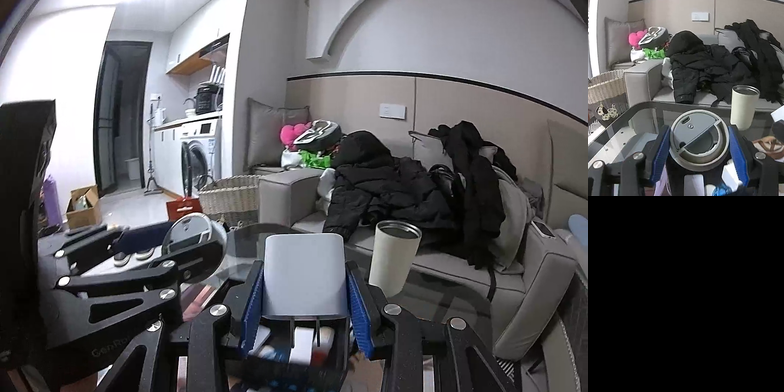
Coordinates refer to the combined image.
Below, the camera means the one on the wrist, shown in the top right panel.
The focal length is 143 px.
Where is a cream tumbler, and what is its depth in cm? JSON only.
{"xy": [743, 106], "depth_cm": 40.2}
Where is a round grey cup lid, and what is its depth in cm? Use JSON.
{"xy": [699, 142], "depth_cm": 11.4}
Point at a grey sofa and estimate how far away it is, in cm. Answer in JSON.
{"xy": [645, 78], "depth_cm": 80.0}
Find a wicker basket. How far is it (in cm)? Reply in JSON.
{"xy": [604, 92], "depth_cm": 91.5}
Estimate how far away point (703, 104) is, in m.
0.80
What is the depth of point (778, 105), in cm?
80.4
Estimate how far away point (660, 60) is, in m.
1.05
